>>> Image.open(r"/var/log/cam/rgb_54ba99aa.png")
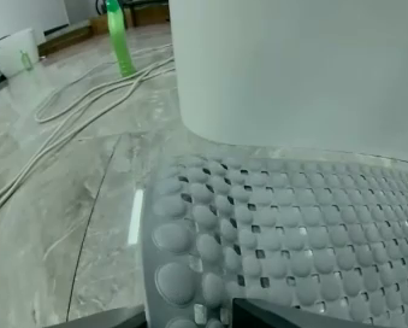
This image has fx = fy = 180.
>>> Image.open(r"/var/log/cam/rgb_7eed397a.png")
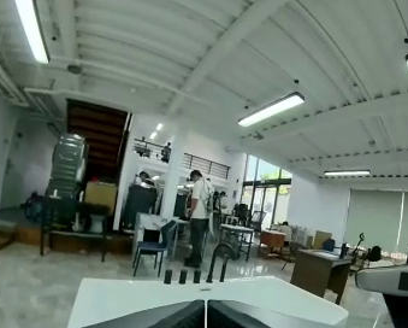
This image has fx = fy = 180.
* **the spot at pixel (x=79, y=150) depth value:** 291 centimetres
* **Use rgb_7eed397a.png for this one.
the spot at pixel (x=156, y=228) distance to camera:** 266 centimetres
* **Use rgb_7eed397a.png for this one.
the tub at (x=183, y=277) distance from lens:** 95 centimetres
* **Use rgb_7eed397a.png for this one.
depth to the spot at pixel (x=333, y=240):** 418 centimetres
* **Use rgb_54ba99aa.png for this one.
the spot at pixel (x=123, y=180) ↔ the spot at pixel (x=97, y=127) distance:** 17 centimetres
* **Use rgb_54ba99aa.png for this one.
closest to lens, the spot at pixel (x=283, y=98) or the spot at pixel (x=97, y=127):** the spot at pixel (x=283, y=98)
